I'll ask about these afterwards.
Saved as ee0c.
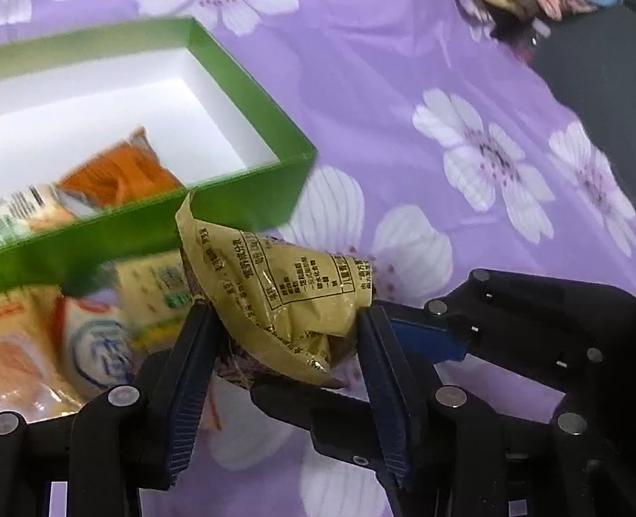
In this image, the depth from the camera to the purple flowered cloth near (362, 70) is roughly 18.9 inches.
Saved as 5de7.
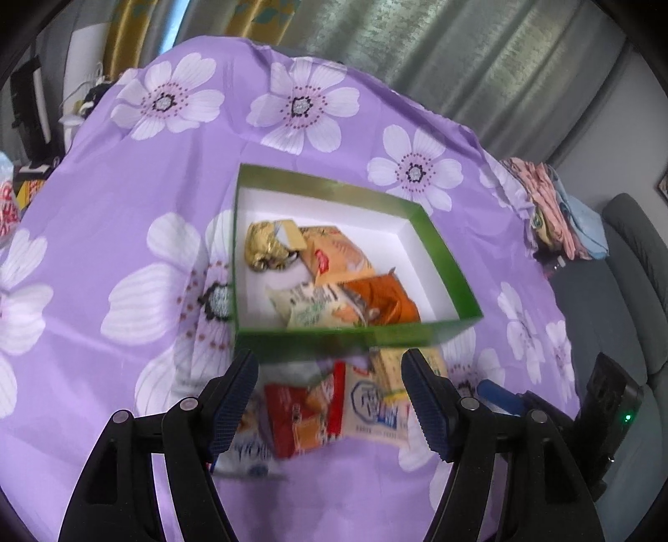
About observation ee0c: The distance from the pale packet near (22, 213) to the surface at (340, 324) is 8.4 inches.
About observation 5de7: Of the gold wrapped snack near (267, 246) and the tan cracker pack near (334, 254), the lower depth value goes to the gold wrapped snack.
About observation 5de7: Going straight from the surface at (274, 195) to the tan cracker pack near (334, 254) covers 4.4 inches.
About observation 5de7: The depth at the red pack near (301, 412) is 6.9 inches.
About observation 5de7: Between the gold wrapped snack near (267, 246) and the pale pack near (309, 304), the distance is 2.6 inches.
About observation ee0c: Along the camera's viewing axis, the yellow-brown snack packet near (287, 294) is 4.7 inches out.
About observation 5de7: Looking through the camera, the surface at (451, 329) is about 10.1 inches away.
